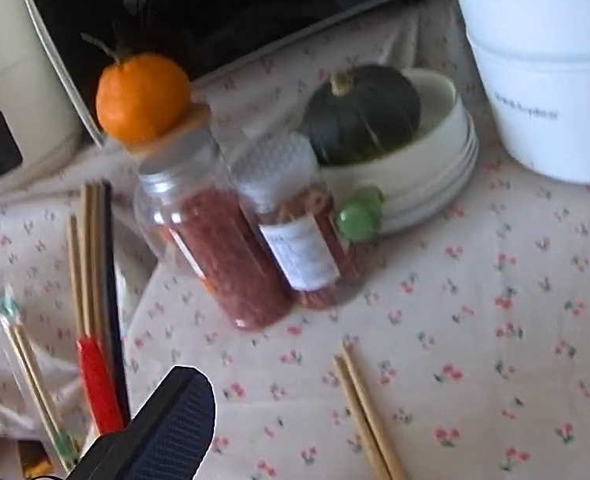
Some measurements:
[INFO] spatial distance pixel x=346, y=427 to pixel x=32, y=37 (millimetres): 566
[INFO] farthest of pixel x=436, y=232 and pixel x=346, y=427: pixel x=436, y=232
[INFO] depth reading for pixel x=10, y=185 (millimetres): 633
